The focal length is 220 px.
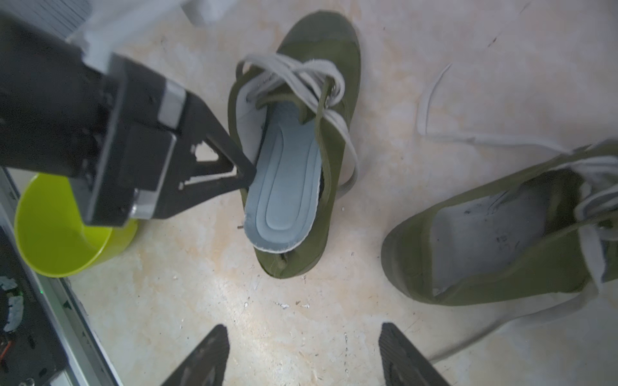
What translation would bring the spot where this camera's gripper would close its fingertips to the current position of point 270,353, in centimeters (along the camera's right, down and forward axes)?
(-3.7, 9.5, 13.0)

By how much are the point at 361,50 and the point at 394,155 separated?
12.7 centimetres

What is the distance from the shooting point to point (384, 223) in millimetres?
228

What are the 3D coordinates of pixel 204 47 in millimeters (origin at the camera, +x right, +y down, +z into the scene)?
(-133, -190, 284)

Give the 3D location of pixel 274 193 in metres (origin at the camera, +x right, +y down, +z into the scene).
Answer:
(-0.025, -0.007, 0.171)

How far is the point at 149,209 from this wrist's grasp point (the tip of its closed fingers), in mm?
89

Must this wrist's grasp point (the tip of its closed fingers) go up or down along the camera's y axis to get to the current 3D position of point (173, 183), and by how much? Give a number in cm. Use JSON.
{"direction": "up", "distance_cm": 5.9}

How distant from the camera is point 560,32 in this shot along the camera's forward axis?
232mm

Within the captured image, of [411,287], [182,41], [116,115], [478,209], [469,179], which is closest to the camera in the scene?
[116,115]

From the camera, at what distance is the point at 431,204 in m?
0.225

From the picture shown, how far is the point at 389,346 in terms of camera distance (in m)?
0.082

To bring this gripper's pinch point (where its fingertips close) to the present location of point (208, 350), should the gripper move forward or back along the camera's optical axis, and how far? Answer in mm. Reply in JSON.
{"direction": "back", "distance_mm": 20}

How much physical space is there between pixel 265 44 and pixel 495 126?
278 millimetres

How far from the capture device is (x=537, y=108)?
0.225 metres

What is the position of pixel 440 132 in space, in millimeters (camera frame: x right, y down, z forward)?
(146, -71, 233)

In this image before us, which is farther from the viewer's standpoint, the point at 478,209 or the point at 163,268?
the point at 163,268

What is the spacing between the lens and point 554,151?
0.218 m

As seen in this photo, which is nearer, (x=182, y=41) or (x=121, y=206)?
(x=121, y=206)

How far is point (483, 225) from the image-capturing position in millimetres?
203

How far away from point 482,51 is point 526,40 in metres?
0.045

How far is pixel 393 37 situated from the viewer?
10.02 inches

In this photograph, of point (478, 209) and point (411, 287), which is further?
point (478, 209)

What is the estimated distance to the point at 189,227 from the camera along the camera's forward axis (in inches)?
9.97

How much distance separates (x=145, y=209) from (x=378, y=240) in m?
0.200

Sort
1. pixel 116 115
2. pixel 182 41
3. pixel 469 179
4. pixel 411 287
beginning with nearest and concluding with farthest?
pixel 116 115, pixel 411 287, pixel 469 179, pixel 182 41

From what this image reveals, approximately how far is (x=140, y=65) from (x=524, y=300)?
1.079 feet

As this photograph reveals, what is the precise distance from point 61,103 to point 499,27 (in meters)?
0.375
